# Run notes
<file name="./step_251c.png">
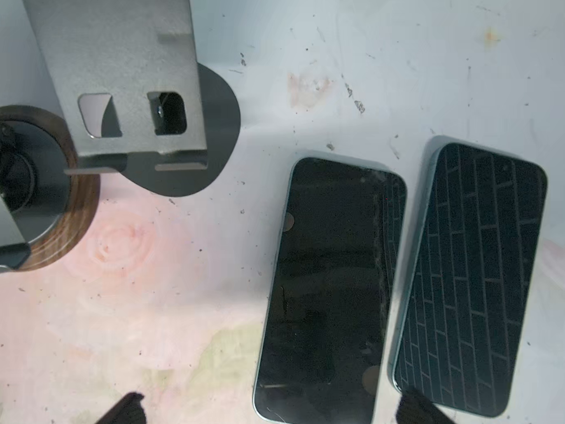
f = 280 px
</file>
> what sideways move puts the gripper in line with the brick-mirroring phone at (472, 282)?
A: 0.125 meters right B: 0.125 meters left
A
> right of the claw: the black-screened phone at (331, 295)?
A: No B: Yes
B
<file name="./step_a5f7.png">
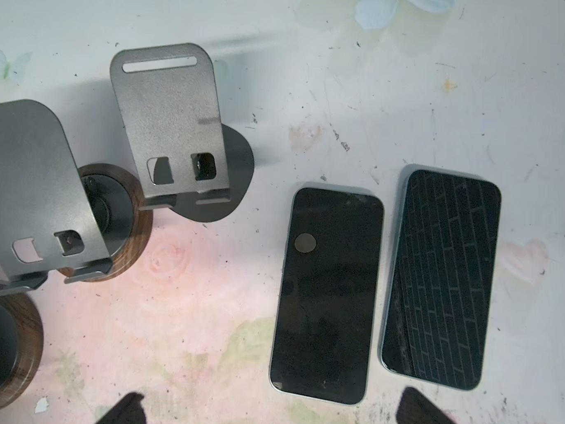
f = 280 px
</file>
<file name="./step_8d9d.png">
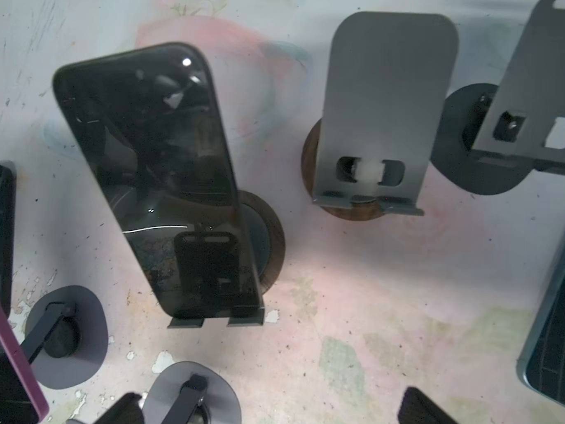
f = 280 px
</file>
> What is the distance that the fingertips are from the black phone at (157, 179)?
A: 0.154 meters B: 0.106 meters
B
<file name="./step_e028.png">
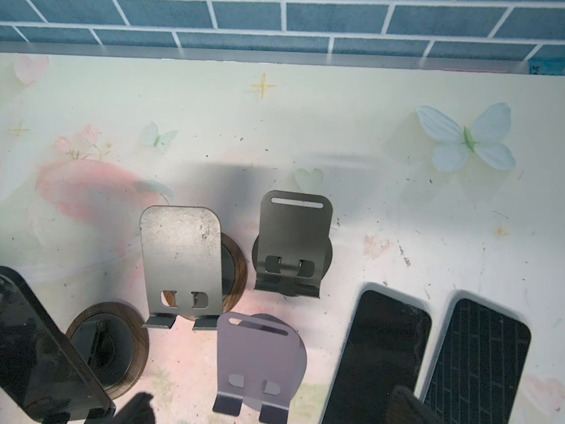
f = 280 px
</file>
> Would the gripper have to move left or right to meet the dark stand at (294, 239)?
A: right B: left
A
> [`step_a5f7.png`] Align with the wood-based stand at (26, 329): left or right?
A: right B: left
B
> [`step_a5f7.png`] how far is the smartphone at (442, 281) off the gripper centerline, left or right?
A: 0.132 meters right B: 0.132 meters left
A
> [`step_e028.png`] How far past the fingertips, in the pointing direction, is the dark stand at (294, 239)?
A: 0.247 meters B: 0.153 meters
B
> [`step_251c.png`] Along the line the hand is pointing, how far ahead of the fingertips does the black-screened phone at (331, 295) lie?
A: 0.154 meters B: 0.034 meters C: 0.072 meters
C
